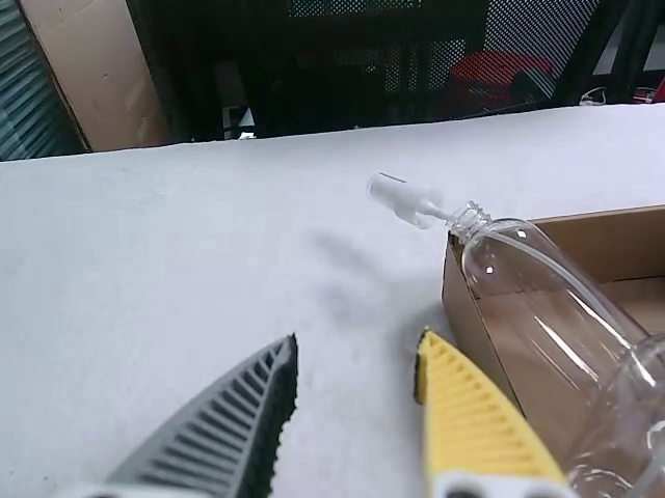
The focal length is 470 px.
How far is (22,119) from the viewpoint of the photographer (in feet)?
3.264

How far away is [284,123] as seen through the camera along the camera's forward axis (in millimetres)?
725

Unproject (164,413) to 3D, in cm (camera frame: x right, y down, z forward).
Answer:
(-8.7, 8.4, 24.3)

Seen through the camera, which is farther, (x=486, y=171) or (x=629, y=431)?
(x=486, y=171)

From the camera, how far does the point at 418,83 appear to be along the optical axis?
26.47 inches

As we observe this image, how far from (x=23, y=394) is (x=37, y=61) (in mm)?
1038

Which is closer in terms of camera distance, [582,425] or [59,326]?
[582,425]

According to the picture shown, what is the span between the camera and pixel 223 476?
7.9 cm

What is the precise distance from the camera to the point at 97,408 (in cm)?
24.9

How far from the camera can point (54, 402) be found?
0.834ft

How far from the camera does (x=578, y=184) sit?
0.366 meters

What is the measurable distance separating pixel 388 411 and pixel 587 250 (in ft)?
0.498

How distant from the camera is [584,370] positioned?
24.5 cm

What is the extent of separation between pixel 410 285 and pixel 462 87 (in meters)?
0.471

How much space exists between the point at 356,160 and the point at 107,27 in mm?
1110

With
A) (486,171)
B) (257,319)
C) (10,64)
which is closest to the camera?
(257,319)

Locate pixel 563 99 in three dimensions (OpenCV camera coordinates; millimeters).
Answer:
(329, -217, 675)

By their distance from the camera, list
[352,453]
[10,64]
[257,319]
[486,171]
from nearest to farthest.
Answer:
1. [352,453]
2. [257,319]
3. [486,171]
4. [10,64]

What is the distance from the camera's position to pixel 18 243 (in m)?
0.372

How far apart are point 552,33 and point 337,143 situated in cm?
37.3

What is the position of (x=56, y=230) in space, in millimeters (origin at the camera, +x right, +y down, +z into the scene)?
(-224, -16, 381)

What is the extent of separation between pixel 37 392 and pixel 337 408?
0.167 meters

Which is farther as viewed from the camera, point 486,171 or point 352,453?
point 486,171
